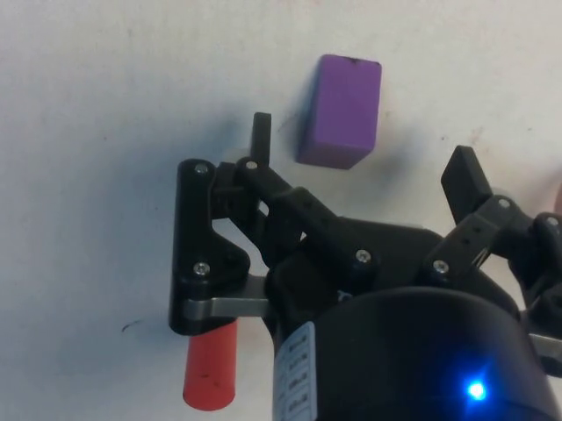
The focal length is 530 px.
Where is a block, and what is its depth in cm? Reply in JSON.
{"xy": [342, 109], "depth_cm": 24.0}
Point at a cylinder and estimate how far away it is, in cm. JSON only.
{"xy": [212, 369], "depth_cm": 29.2}
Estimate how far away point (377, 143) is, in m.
0.274
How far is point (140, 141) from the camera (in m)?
0.265
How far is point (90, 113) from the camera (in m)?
0.255
